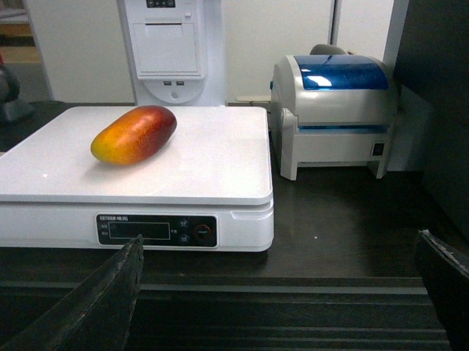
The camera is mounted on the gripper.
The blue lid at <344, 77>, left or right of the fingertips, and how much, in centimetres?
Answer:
right by 13.0 centimetres
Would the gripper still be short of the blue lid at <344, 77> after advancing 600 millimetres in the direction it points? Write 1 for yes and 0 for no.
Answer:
0
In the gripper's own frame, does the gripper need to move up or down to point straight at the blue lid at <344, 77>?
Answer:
down
